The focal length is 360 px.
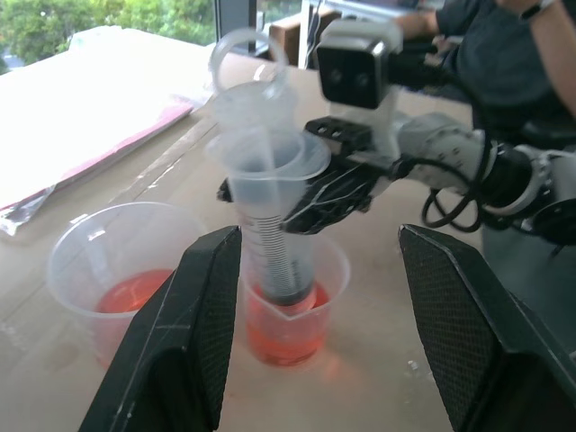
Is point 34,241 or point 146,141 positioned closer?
point 34,241

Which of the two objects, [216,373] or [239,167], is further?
[239,167]

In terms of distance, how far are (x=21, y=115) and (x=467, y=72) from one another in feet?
3.126

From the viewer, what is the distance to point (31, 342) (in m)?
0.267

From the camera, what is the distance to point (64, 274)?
216 millimetres

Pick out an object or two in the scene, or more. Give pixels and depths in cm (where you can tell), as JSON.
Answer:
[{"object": "clear syringe", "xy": [271, 216]}, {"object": "person", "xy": [504, 54], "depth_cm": 86.9}]

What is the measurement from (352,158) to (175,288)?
0.568ft

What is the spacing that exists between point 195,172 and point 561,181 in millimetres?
361

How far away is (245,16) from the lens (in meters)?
1.051

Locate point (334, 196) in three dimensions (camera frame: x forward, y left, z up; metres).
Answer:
(0.200, -0.023, 0.010)

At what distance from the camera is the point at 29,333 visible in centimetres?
27.1

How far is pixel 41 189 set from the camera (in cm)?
35.7

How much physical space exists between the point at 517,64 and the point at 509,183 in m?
0.738

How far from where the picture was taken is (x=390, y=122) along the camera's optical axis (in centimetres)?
23.3

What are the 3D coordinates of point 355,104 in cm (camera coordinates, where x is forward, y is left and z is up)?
(21.7, -3.8, 6.6)

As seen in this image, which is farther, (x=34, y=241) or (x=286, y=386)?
(x=34, y=241)

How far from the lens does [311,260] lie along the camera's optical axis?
0.759 feet

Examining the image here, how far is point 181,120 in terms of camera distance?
498 mm
